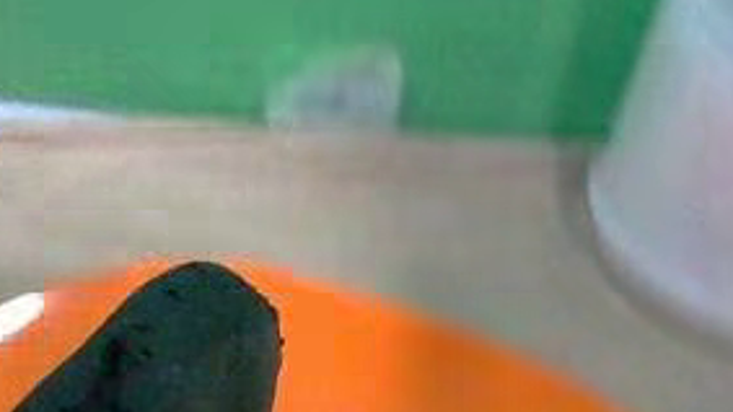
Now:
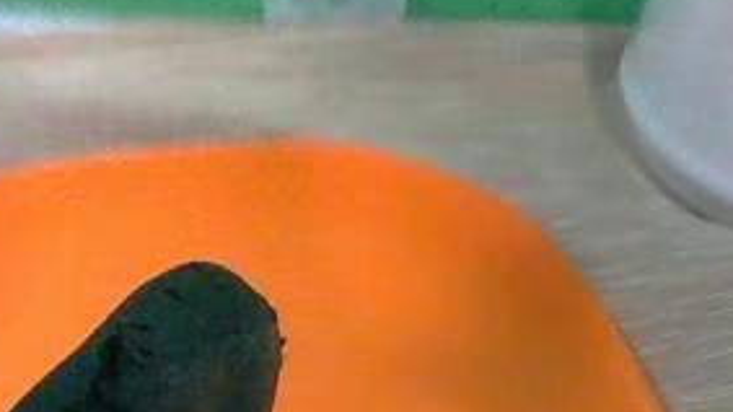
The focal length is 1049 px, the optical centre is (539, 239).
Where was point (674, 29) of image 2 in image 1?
[639, 154]
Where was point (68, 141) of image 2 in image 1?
[88, 225]
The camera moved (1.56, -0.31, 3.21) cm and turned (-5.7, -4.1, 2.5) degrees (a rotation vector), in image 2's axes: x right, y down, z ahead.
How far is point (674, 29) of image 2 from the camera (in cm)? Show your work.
Match in image 1: (639, 154)
Lens distortion: small
Corrected for the turn = (639, 154) rotated by (5.7, 4.1, -2.5) degrees = (711, 40)
Disparity in x = 711 - 674 = 37 px
Pixels from centre = 711 - 539 = 172 px
Depth = (focal length · move right - pixels from centre · move ahead) / disparity = (1049 · 1.56 - 172 · 3.21) / 37 = (1636.44 - 552.12) / 37 = 1084.32 / 37 = 29.3 cm
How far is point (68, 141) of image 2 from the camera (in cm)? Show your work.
Match in image 1: (88, 225)
Lens distortion: small
Corrected for the turn = (88, 225) rotated by (5.7, 4.1, -2.5) degrees = (170, 140)
Disparity in x = 170 - 68 = 102 px
Pixels from centre = 170 - 539 = -369 px
Depth = (focal length · move right - pixels from centre · move ahead) / disparity = (1049 · 1.56 - (-369) · 3.21) / 102 = (1636.44 - (-1184.49)) / 102 = 2820.93 / 102 = 27.7 cm
